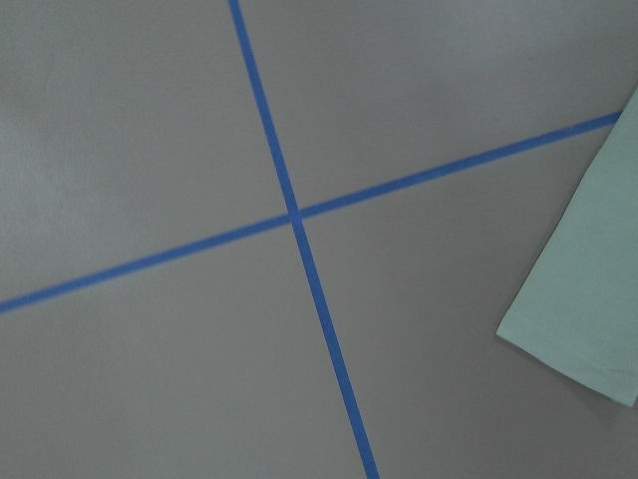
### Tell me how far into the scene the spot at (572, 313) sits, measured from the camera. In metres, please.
About 0.399 m

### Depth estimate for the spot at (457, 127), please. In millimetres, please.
About 435 mm

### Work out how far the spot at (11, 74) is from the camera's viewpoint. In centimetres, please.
About 46.9 cm

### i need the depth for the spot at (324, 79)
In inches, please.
About 17.7 in

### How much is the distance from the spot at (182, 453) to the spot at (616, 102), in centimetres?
About 50.4 cm

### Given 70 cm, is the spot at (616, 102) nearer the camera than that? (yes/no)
Yes

